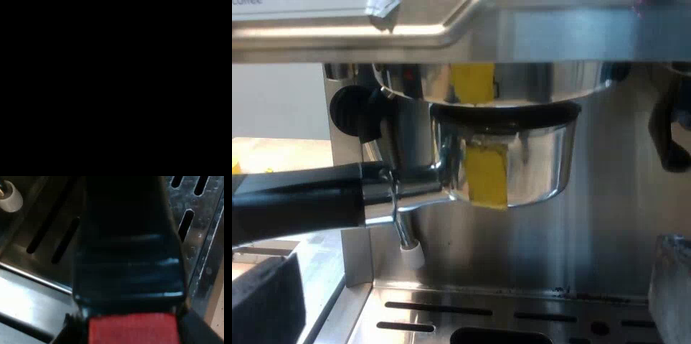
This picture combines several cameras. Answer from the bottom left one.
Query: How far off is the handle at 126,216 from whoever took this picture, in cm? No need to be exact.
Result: Approx. 10 cm.
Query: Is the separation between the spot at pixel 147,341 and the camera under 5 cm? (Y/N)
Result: N.
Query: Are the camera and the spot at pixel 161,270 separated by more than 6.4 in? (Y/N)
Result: N.
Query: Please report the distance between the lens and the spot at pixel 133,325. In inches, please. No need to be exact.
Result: Approx. 4 in.
